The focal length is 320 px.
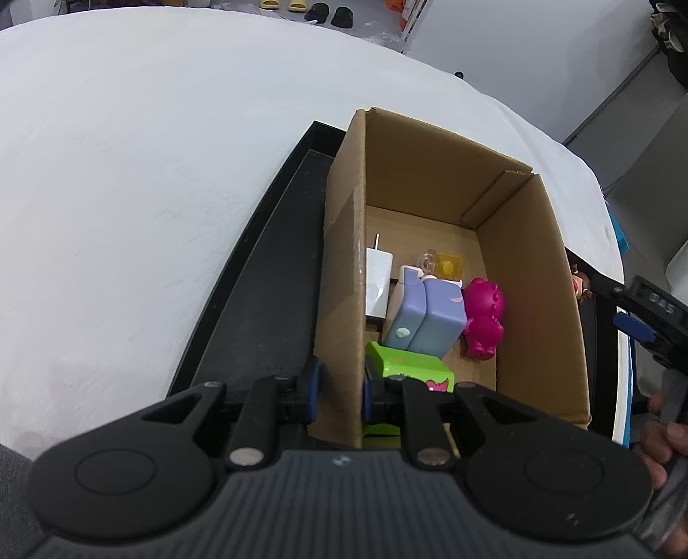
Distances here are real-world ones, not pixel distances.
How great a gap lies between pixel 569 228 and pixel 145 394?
0.532 m

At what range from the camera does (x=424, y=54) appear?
115.0cm

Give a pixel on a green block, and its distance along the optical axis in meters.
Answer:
(408,361), 0.187 meters

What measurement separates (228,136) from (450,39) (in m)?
1.353

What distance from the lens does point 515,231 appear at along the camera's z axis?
238mm

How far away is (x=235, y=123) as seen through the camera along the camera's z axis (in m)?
0.282

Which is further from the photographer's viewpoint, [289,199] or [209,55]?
[209,55]

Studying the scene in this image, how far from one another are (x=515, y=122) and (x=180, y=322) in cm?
59.1

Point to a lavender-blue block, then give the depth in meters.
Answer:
[431, 314], 0.192 meters

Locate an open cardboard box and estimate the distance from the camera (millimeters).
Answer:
(430, 180), 239 millimeters

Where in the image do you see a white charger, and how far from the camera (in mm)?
(378, 279), 219 mm

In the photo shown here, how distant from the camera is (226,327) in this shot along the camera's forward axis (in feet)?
0.687

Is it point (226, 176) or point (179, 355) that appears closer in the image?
point (179, 355)

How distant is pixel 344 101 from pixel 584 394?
378mm

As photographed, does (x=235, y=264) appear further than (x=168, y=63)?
No

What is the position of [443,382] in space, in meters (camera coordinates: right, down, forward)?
(0.061, 0.056, 0.179)

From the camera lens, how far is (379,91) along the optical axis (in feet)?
1.213

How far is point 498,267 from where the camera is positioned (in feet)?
0.839

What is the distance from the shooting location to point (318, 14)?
3.994 ft

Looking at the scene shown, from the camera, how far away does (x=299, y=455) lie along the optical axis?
6.0 centimetres

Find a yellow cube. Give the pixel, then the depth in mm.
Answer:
(449,268), 237 mm

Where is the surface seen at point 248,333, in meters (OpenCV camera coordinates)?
(-0.063, 0.031, 0.212)
